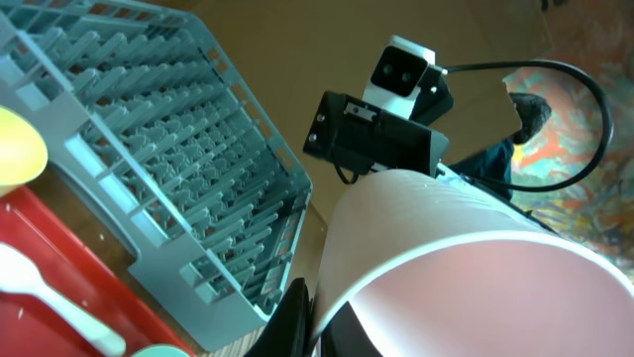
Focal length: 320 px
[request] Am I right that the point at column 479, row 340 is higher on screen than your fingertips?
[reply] No
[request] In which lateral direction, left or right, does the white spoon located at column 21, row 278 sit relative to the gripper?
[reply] Left
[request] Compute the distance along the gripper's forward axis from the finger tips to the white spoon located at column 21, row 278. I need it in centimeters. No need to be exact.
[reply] About 14 centimeters
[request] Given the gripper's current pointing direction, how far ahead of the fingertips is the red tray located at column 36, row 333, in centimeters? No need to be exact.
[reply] About 12 centimeters
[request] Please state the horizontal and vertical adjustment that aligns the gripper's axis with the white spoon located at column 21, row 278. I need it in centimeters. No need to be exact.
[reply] Left: 26 centimeters / down: 13 centimeters
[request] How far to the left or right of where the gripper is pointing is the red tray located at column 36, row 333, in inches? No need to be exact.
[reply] Left: 10 inches
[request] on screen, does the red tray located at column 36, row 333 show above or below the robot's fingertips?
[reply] Below
